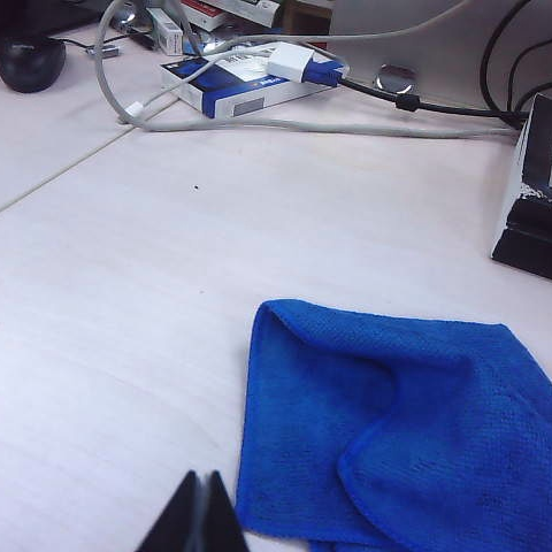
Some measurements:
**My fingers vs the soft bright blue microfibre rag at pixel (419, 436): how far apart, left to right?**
8.2 centimeters to the right.

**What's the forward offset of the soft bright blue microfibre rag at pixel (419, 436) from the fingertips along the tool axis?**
Roughly 10.1 centimeters.

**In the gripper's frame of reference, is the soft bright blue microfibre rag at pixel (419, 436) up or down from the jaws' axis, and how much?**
10.2 centimeters down.

